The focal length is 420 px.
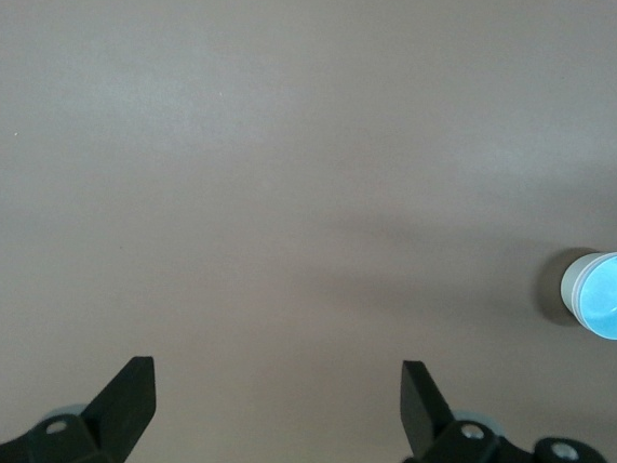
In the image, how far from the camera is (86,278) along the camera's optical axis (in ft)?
1.964

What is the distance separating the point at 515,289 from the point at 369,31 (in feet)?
1.378

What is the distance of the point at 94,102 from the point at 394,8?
0.424 metres

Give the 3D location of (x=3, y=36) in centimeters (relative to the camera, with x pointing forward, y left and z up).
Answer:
(54.5, 40.5, 25.9)

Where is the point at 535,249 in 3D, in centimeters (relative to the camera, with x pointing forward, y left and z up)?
(60.5, -32.8, -2.6)

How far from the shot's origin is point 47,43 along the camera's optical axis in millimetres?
548

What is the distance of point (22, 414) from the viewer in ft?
2.063

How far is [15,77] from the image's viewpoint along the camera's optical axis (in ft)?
1.816

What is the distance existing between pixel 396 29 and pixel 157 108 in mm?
339

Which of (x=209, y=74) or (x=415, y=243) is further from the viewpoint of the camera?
(x=415, y=243)

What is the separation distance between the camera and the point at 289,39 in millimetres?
554

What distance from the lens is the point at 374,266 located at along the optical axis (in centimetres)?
60.4

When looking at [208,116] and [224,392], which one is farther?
[224,392]

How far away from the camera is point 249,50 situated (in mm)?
555

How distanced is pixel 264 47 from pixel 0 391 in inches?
25.00

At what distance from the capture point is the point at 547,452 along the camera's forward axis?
0.099 meters

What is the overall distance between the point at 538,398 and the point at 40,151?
0.809 metres

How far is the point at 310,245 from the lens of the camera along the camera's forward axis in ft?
1.961

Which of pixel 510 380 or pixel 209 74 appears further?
pixel 510 380

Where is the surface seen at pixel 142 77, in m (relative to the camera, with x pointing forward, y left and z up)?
(0.557, 0.224, 0.208)

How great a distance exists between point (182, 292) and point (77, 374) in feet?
0.678
